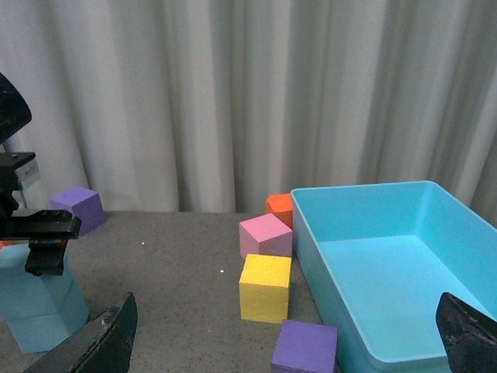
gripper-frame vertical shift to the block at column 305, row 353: Down by 21.5 cm.
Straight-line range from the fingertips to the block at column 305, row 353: 27.3 cm.
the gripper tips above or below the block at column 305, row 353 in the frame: Above.
